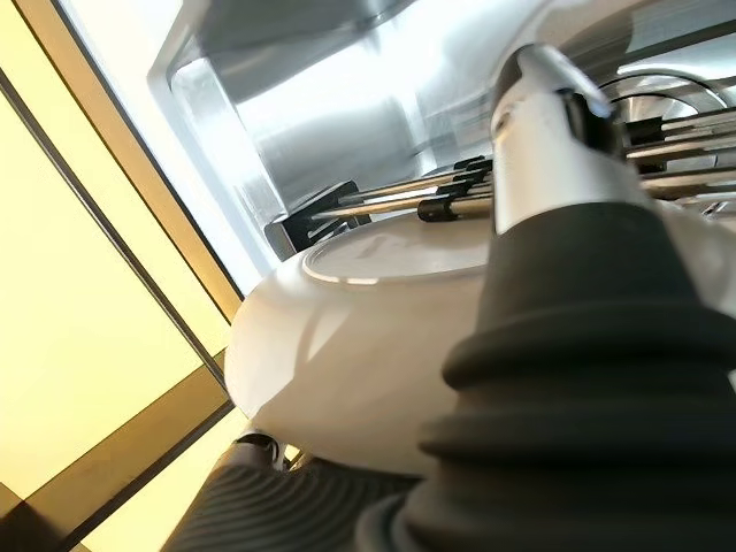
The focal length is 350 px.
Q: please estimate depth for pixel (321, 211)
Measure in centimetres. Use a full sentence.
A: The scene depth at pixel (321, 211) is 29.7 cm.
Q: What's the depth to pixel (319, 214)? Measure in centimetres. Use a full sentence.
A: The distance between the lens and pixel (319, 214) is 28.9 cm.
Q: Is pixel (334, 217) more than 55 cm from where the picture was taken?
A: No.
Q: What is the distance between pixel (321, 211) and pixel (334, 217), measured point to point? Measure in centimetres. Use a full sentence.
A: The distance from pixel (321, 211) to pixel (334, 217) is 2.4 cm.
